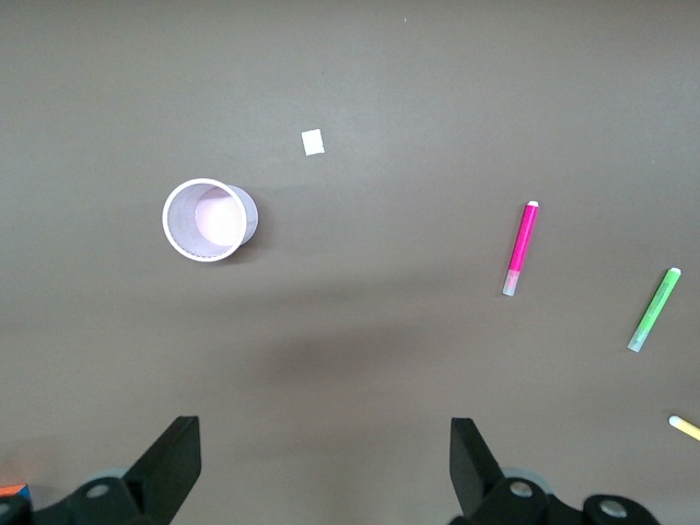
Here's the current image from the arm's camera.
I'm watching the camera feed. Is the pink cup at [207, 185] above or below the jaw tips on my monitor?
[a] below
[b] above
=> [b] above
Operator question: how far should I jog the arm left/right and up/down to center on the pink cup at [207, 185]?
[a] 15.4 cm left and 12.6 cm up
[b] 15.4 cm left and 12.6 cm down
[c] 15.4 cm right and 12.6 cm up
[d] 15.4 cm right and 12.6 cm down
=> [a] 15.4 cm left and 12.6 cm up
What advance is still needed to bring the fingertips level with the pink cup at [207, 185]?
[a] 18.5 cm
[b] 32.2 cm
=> [b] 32.2 cm
